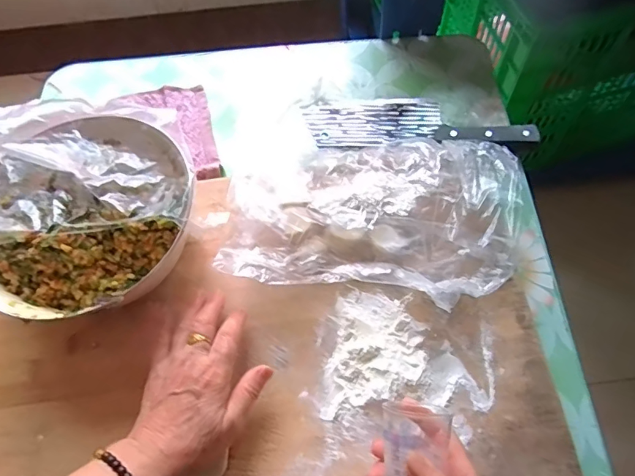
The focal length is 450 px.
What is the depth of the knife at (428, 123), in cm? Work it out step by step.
Opposite edges: (308, 129), (534, 125)
Physical span parallel to the image plane ≈ 26.8 cm
Span in pixels = √((534 - 308)² + (129 - 125)²) = 226 px
Depth = focal length × physical span / span in pixels = 450 × 26.8 / 226 = 53.4 cm
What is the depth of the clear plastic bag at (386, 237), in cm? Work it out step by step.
Opposite edges: (230, 199), (518, 229)
Physical span parallel to the image plane ≈ 28.1 cm
Span in pixels = √((518 - 230)² + (229 - 199)²) = 290 px
Depth = focal length × physical span / span in pixels = 450 × 28.1 / 290 = 43.6 cm
